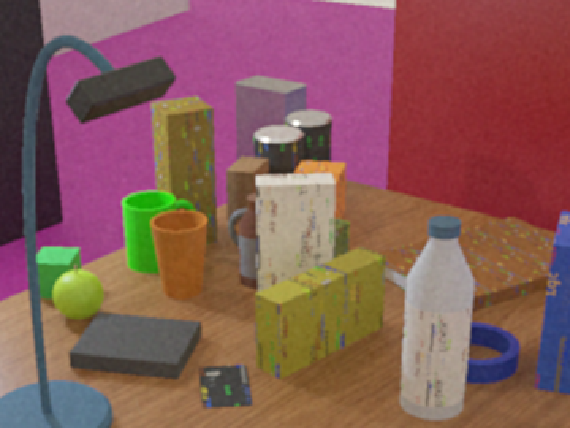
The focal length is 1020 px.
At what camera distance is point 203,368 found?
44.82 inches

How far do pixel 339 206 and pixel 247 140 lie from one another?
4.392 ft

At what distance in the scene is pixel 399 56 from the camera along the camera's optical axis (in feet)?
6.189

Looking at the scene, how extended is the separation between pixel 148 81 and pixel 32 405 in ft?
1.355

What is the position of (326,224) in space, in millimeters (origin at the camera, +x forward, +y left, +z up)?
(1189, -47, -12)

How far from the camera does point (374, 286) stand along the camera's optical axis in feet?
3.922

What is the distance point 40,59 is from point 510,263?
2.400ft

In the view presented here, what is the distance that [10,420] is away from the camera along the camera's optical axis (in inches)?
39.57

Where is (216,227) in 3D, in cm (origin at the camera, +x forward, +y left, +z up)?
(146.0, 9.8, -1.9)

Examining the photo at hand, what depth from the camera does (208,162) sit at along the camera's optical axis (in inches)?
55.92

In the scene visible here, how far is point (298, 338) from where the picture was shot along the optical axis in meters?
1.121

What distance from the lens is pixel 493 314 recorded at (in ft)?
4.141

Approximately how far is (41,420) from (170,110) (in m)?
0.529

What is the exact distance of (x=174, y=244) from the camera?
4.145 ft

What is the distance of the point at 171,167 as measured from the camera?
1399mm

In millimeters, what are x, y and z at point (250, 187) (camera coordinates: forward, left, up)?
(1503, 50, 38)
